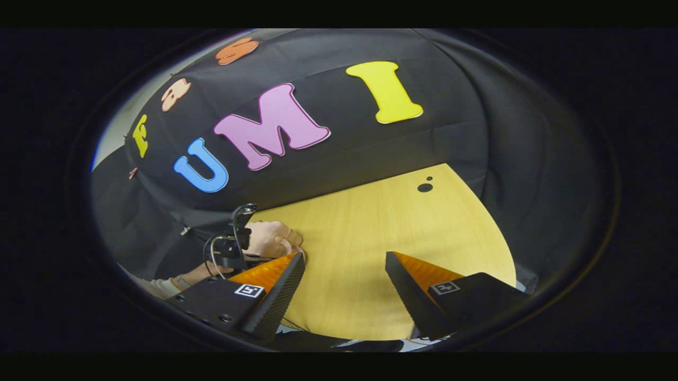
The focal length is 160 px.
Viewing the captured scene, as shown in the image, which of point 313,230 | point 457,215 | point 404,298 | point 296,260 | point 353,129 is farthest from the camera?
point 313,230

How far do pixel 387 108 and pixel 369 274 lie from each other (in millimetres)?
535

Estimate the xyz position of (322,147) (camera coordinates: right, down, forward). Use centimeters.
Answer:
(-5.6, -21.4, 51.0)

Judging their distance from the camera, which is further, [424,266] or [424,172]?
[424,172]

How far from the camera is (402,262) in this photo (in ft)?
0.387

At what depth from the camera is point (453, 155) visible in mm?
493

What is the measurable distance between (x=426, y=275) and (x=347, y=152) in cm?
51.2

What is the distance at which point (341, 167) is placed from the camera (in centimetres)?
58.7

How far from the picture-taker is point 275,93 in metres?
0.327

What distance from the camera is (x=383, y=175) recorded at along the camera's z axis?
61.7cm

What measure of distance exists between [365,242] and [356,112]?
0.440 meters

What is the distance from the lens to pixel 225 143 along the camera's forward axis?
0.447 m

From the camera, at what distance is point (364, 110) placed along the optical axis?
15.53 inches

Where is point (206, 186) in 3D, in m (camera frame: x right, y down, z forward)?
(-0.705, -0.103, 0.604)

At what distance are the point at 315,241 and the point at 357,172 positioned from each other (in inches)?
13.00

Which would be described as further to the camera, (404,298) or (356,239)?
(356,239)

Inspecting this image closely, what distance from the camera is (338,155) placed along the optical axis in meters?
0.543

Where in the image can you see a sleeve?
[161,288]
